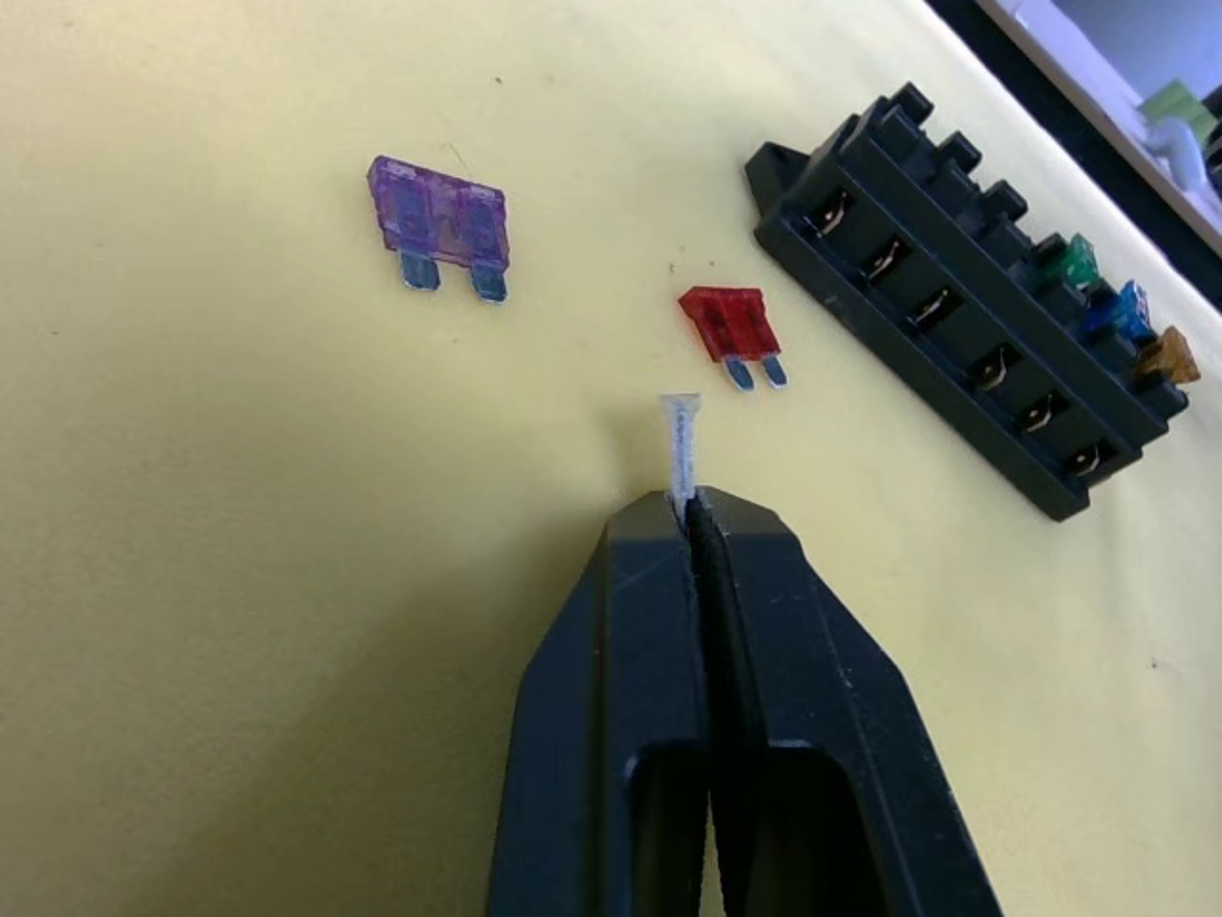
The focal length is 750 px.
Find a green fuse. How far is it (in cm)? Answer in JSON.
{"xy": [1075, 266], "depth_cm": 16.0}
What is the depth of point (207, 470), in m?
0.08
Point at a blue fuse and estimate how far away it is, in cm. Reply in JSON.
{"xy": [1127, 314], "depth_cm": 16.0}
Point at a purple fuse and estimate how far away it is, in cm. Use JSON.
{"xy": [434, 214], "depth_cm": 10.9}
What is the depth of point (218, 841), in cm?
6.4
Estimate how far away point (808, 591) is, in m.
0.07
